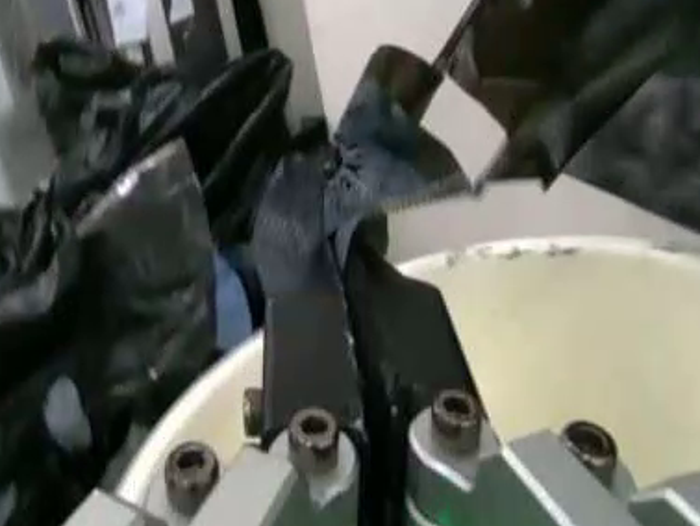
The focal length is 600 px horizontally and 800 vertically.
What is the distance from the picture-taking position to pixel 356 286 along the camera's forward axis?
0.408 feet

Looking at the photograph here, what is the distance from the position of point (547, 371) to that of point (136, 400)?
39.7 centimetres

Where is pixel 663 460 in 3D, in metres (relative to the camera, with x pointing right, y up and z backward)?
(0.133, -0.064, -0.275)

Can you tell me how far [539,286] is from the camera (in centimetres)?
30.9

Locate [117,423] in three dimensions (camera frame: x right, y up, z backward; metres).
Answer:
(-0.227, -0.117, -0.560)

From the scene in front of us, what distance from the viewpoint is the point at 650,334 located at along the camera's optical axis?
0.278 metres

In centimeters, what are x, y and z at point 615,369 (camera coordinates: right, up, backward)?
(12.0, -3.7, -29.1)

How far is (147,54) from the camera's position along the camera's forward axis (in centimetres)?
121.0

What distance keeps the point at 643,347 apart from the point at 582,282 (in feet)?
0.110

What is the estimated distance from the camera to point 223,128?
1032mm

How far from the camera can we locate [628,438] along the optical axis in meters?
0.287

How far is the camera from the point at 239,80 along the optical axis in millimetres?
1046

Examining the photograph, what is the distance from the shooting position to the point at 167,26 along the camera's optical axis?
122.4cm

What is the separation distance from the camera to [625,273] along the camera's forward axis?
0.935ft
